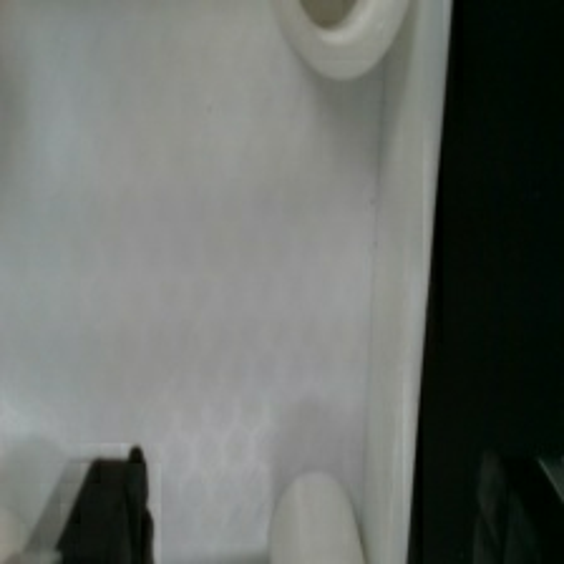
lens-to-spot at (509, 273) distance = 5.6 in.
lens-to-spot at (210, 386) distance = 5.5 in.
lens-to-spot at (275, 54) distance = 4.7 in.
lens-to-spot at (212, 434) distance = 5.6 in.
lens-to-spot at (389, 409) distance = 5.3 in.
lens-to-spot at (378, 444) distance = 5.5 in.
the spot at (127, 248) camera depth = 5.0 in.
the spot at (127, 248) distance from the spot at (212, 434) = 1.8 in.
